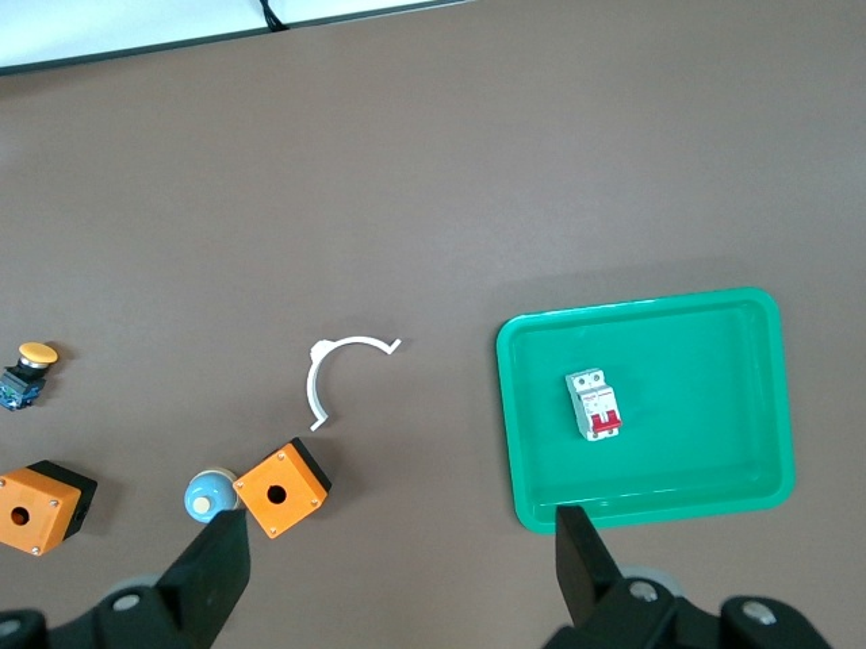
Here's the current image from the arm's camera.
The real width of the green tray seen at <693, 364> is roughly 0.334m.
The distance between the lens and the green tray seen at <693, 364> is 0.636m.
